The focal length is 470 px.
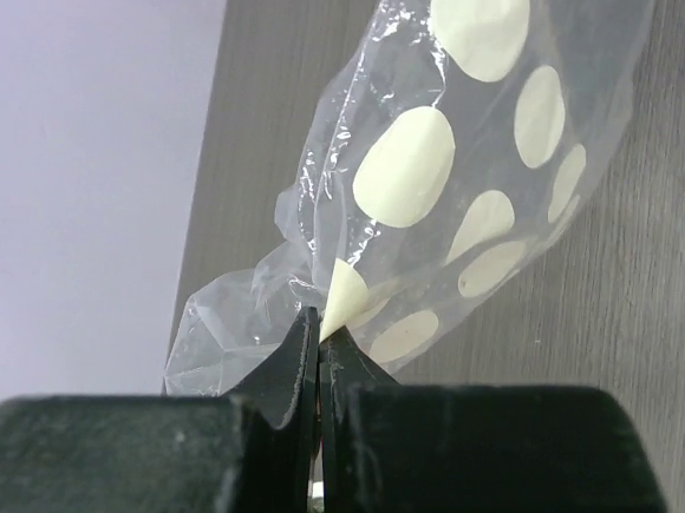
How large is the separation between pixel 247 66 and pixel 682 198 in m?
0.564

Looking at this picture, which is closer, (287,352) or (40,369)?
(287,352)

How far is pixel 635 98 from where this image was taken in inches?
13.93

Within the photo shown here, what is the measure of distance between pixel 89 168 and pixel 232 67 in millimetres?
259

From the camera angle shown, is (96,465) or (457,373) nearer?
(96,465)

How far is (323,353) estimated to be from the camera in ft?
0.355

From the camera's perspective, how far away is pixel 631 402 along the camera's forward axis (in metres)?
0.325

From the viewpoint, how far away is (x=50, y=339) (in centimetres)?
56.7

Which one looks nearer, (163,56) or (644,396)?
(644,396)

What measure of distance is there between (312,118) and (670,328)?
423mm

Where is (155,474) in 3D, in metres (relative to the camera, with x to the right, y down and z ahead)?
(-0.012, 0.015, 0.030)

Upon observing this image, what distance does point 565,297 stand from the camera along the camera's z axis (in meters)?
0.363

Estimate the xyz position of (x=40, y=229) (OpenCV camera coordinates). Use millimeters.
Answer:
(-367, -33, 551)

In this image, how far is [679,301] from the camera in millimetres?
318

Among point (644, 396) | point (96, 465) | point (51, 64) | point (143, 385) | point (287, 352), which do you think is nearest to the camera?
point (96, 465)

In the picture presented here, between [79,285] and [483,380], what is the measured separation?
50.7 cm

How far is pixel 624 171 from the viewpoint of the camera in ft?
1.153

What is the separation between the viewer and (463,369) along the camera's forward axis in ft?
1.327

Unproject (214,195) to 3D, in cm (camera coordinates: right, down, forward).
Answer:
(-18.8, -9.0, 67.8)

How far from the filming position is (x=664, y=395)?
31.4cm

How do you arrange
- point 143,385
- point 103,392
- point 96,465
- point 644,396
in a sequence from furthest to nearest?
point 143,385 → point 103,392 → point 644,396 → point 96,465

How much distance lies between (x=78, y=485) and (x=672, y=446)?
1.252 ft

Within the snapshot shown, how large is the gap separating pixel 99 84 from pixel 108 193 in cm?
14.1
